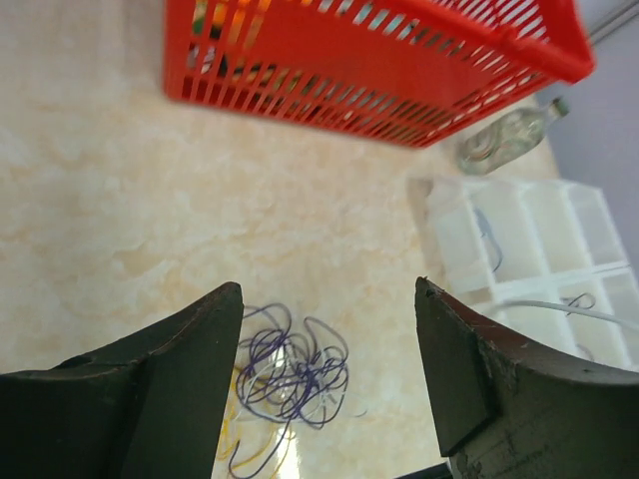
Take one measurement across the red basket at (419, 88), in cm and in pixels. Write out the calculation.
Actual size ~ 43.9 cm
Edge pixels: (164, 73), (589, 73)
Size in pixels = 589 - 164 = 425 px
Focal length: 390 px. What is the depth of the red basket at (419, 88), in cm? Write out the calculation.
Distance from the camera = focal length * actual size / size in pixels = 390 * 43.9 / 425 = 40.3 cm
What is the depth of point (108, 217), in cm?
36.6
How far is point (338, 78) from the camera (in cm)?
40.6
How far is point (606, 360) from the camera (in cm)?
57.8
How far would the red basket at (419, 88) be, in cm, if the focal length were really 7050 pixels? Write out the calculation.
Distance from the camera = focal length * actual size / size in pixels = 7050 * 43.9 / 425 = 728.2 cm
